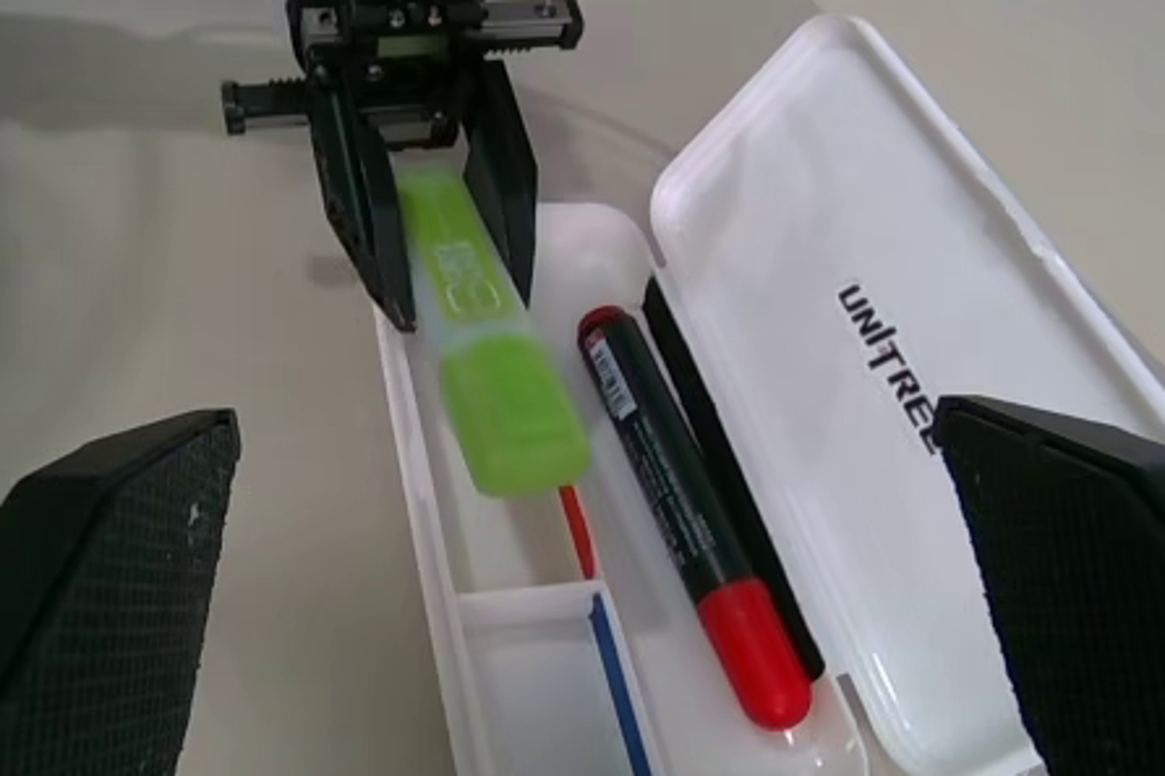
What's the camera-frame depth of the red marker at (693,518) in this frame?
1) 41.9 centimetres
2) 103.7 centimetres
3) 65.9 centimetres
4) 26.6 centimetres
4
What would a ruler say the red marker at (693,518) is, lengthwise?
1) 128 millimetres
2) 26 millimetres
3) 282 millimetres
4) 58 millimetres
1
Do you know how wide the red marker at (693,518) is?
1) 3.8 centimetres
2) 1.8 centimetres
2
